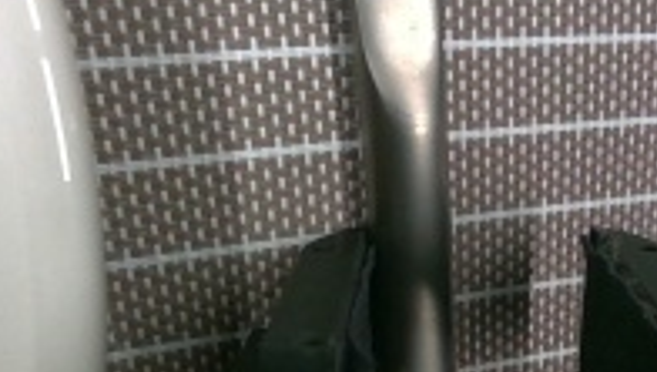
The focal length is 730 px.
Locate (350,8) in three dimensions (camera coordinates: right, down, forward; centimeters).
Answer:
(0.3, -2.3, 9.6)

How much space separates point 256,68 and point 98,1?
0.02 meters

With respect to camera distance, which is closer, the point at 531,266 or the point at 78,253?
the point at 78,253

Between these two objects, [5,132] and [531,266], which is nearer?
[5,132]

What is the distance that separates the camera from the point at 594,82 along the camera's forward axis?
107 millimetres

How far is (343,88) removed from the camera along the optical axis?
0.10 metres

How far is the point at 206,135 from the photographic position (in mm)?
96

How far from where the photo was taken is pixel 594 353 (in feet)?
0.28

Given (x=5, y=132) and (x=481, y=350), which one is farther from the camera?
(x=481, y=350)

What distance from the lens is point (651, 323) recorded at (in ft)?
0.23

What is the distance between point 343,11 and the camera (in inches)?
3.78

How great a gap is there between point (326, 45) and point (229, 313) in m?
0.04

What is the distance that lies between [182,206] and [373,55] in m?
0.03

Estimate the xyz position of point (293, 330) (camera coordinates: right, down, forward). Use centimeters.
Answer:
(-0.3, 1.4, 7.0)

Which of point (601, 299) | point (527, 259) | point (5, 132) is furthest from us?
point (527, 259)

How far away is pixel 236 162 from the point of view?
97mm

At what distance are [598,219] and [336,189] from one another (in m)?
0.04

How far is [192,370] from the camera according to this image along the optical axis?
0.340 feet

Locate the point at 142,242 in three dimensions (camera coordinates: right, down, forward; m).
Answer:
(-0.024, 0.008, 0.097)

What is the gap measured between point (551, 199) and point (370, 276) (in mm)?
37

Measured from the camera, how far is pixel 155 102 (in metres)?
0.09

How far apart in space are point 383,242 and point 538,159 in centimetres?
3.2

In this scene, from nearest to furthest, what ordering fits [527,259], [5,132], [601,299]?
1. [5,132]
2. [601,299]
3. [527,259]
